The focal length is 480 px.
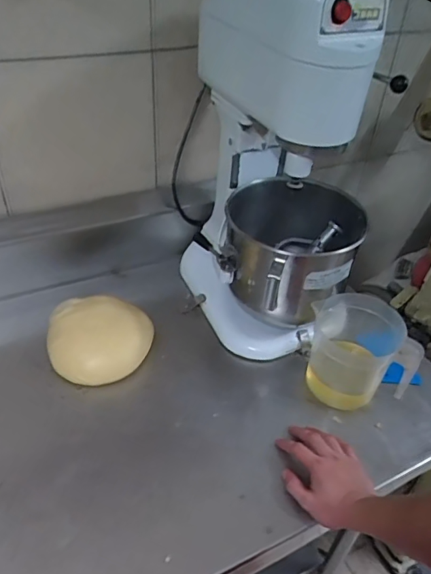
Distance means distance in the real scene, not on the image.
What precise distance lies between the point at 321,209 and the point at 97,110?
45.8 cm

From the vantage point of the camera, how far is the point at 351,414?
80.3 centimetres

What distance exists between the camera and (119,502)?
26.03 inches

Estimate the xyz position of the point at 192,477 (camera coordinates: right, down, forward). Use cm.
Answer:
(-3.4, 28.3, 69.5)

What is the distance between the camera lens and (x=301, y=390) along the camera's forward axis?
0.843m

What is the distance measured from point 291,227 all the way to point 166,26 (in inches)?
16.28

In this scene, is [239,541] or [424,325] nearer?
[239,541]

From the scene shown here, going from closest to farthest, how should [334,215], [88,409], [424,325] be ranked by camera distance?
[88,409], [334,215], [424,325]

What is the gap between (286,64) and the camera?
2.167ft

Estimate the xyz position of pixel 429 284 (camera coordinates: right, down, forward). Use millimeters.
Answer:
(430, -5, 955)

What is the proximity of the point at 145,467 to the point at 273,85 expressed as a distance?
24.79 inches

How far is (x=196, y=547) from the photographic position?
624mm

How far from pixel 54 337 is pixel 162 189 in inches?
15.79

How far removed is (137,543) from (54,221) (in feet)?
2.039

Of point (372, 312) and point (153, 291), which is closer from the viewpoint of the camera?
point (372, 312)

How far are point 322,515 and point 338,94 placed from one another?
24.30 inches

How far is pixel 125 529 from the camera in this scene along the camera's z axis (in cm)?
63.5

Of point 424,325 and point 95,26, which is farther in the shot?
point 424,325

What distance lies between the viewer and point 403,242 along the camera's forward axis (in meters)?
1.729

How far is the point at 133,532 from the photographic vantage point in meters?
0.632

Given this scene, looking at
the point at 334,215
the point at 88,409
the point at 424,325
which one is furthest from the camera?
the point at 424,325

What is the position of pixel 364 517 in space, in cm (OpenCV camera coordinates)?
(18.4, 28.6, 57.7)

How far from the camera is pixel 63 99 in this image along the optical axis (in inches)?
35.08
